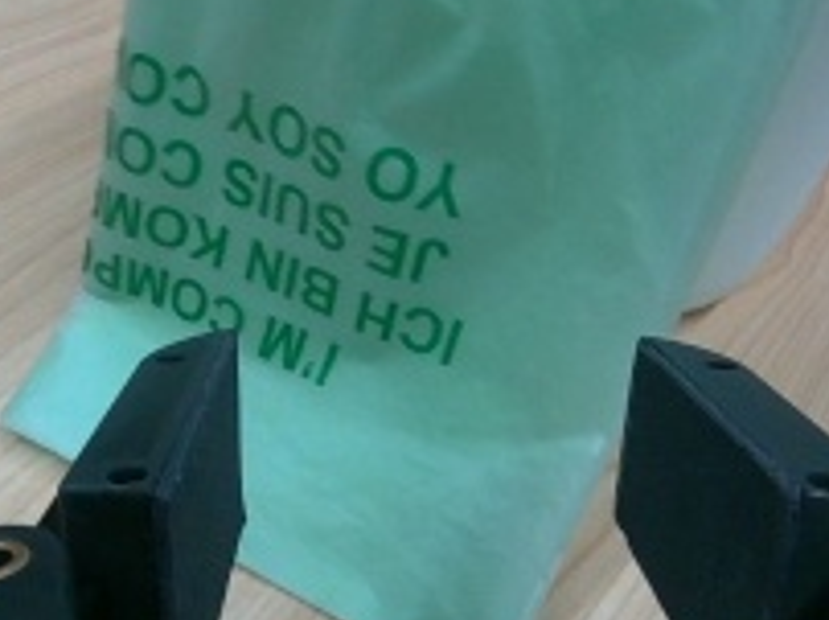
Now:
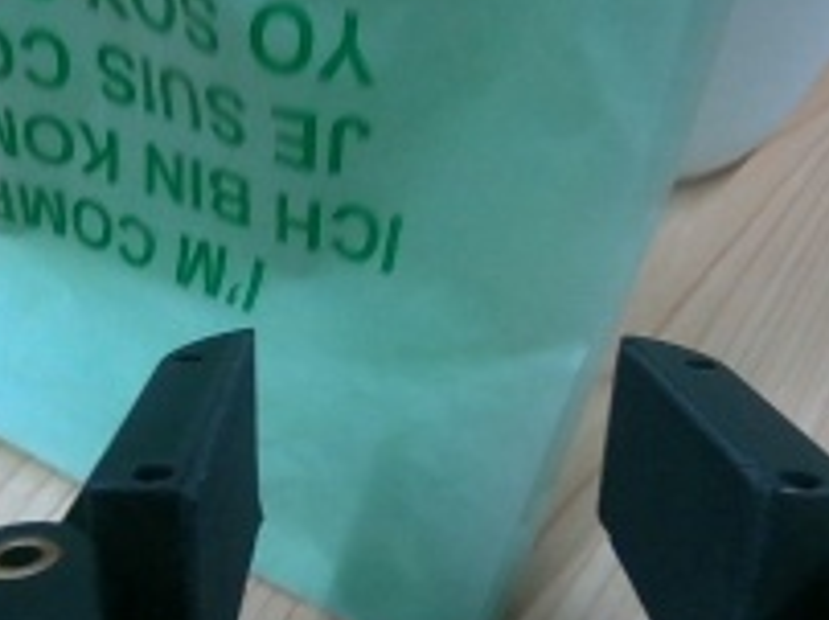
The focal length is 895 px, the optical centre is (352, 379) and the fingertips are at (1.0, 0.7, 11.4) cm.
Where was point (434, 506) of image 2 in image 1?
[470, 557]
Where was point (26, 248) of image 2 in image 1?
[125, 314]
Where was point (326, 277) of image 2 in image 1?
[391, 363]
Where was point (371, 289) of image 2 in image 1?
[429, 376]
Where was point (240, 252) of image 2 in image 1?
[319, 336]
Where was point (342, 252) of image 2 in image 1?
[408, 344]
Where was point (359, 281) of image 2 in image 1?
[419, 369]
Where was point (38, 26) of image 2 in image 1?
[181, 138]
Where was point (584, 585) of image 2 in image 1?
out of view
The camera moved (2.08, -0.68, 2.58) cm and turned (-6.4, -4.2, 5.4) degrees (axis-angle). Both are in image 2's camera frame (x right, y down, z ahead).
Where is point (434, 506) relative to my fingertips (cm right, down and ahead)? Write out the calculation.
Match in image 1: (470, 557)
Lens distortion: small
Without the rotation = (470, 557) rotated by (6.4, 4.2, -5.4) degrees = (547, 442)
Disparity in x = 547 - 434 = 113 px
Pixels from centre = 547 - 352 = 195 px
Depth = (focal length · move right - pixels from centre · move ahead) / disparity = (895 · 2.08 - 195 · 2.58) / 113 = (1861.6 - 503.1) / 113 = 1358.5 / 113 = 12.0 cm
Right of the camera = (x - centre x) · depth / focal length = (434 - 352) · 12.0 / 895 = 1.1 cm
Down from the camera = (y - centre y) · depth / focal length = (506 - 379) · 12.0 / 895 = 1.7 cm
Offset = (right, down, depth) - fingertips = (1.1, 1.7, 12.0) - (1.0, 0.7, 11.4) = (0.1, 1.0, 0.6) cm
Is that point where the fingertips would close? maybe
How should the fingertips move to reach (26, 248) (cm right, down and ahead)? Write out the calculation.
Match in image 1: (125, 314)
Lens distortion: small
Without the rotation = (125, 314) rotated by (6.4, 4.2, -5.4) degrees = (181, 233)
Disparity in x = 181 - 26 = 155 px
Pixels from centre = 181 - 352 = -171 px
Depth = (focal length · move right - pixels from centre · move ahead) / disparity = (895 · 2.08 - (-171) · 2.58) / 155 = (1861.6 - (-441.18)) / 155 = 2302.78 / 155 = 14.9 cm
Right of the camera = (x - centre x) · depth / focal length = (26 - 352) · 14.9 / 895 = -5.4 cm
Down from the camera = (y - centre y) · depth / focal length = (248 - 379) · 14.9 / 895 = -2.2 cm
Offset = (right, down, depth) - fingertips = (-5.4, -2.2, 14.9) - (1.0, 0.7, 11.4) = (-6.4, -2.9, 3.5) cm
Is that point where the fingertips would close? no
